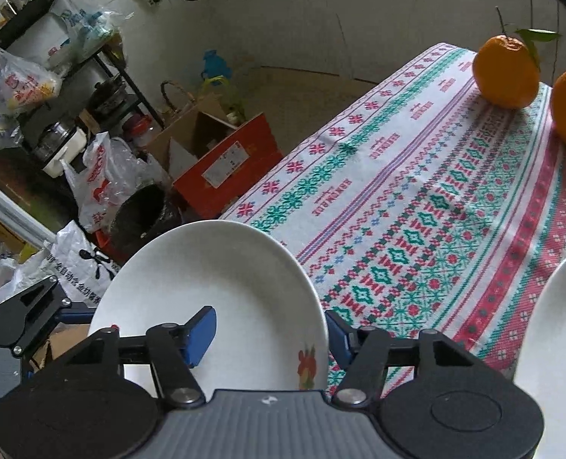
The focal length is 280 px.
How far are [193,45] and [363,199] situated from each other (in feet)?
5.171

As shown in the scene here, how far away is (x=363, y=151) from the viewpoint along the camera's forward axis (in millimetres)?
228

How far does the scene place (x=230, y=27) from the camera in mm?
1315

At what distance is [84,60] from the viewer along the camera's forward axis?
747 millimetres

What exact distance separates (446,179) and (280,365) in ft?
0.583

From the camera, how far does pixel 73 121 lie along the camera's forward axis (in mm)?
896

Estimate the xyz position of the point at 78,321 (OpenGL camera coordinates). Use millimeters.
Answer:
(-160, -70, -170)

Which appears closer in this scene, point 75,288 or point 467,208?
point 467,208

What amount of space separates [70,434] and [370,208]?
0.666 ft

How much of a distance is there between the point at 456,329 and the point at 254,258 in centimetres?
12.8

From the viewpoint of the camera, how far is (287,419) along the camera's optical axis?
0.156 ft

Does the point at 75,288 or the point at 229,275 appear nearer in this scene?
the point at 229,275

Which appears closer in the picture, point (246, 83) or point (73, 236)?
point (73, 236)

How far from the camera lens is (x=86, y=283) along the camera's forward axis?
1.947ft

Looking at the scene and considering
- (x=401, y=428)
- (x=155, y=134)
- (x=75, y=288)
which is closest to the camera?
(x=401, y=428)

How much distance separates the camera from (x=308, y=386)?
0.373 feet

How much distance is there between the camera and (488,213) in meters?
0.163

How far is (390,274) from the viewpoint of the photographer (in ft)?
0.549

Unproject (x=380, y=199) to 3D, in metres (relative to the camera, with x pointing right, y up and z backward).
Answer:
(0.071, 0.023, -0.199)

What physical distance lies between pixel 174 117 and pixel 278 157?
1.997ft

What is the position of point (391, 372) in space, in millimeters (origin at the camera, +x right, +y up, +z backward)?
(61, -78, -132)

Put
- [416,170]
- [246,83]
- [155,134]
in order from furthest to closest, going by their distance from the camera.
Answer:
[246,83]
[155,134]
[416,170]

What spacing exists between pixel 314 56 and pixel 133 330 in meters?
1.367
